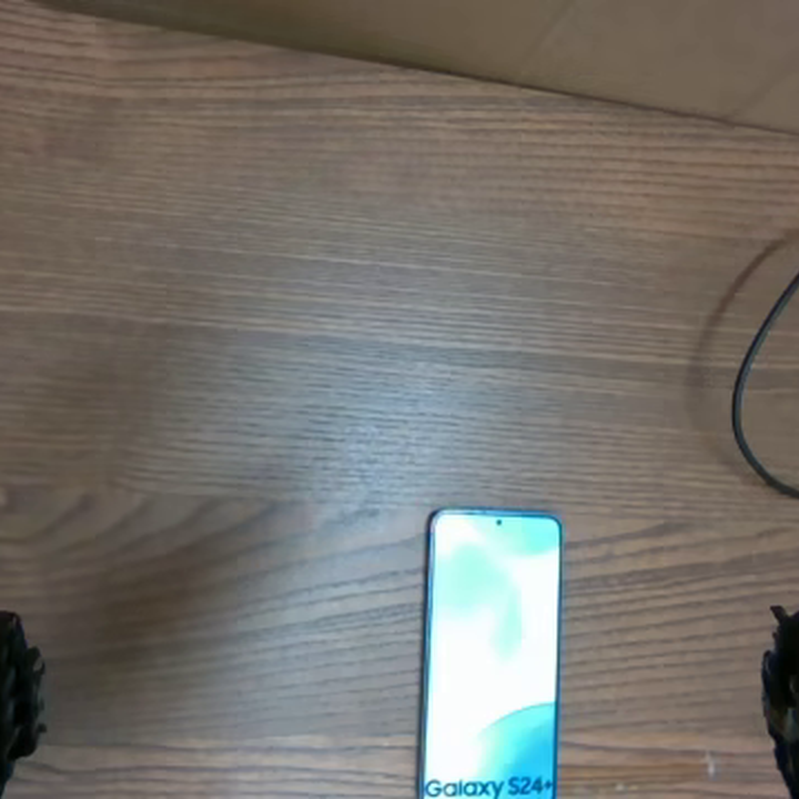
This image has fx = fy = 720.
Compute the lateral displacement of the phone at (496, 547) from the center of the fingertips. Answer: right by 6.2 cm
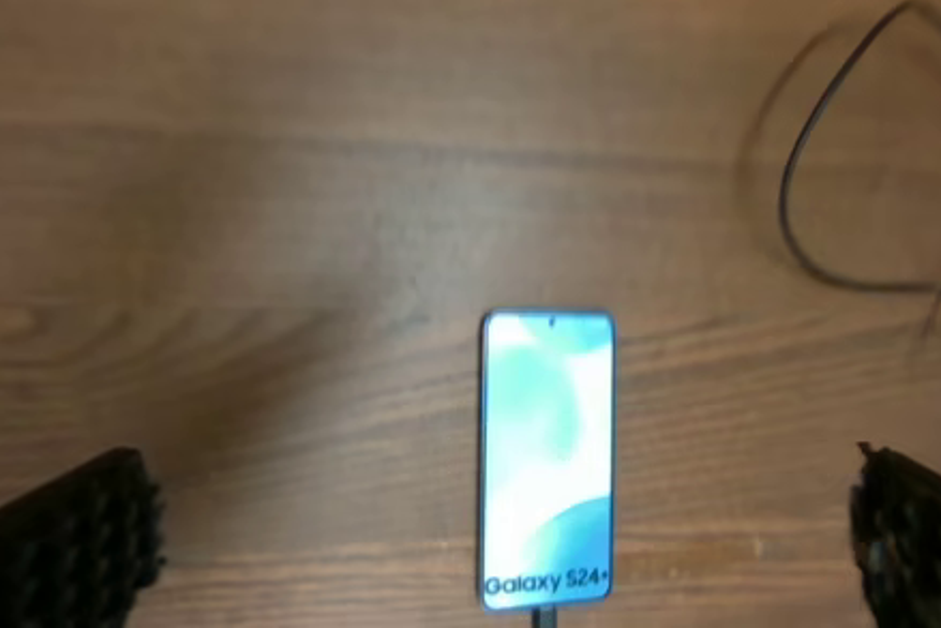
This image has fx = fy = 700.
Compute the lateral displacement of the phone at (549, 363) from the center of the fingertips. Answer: right by 3.5 cm
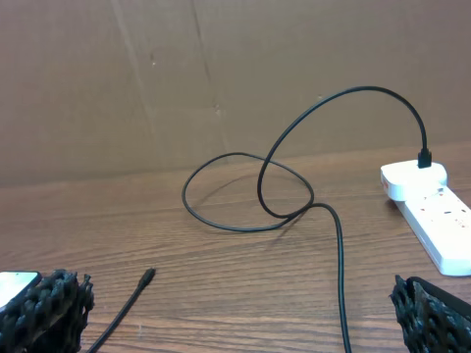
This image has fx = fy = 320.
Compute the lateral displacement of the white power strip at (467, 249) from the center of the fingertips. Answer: right by 20.9 cm
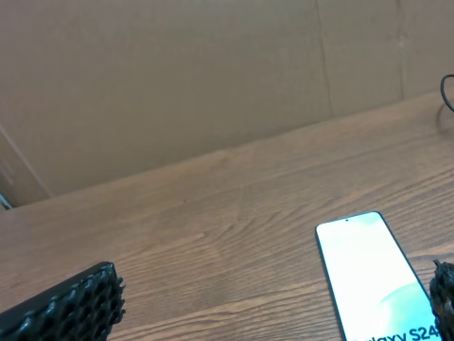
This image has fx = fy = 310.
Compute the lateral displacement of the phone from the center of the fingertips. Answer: right by 9.5 cm
